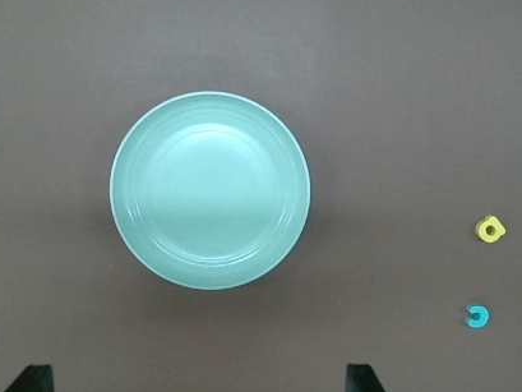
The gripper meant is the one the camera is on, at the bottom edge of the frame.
would 50 cm of forward travel leave the gripper short of the green plate seen at x=209, y=181
No
need the TCP aimed at the green plate seen at x=209, y=181, camera frame up or down? Use a full sentence.
Judging by the wrist camera, the tool tip reaches alignment with the green plate seen at x=209, y=181 by moving up.
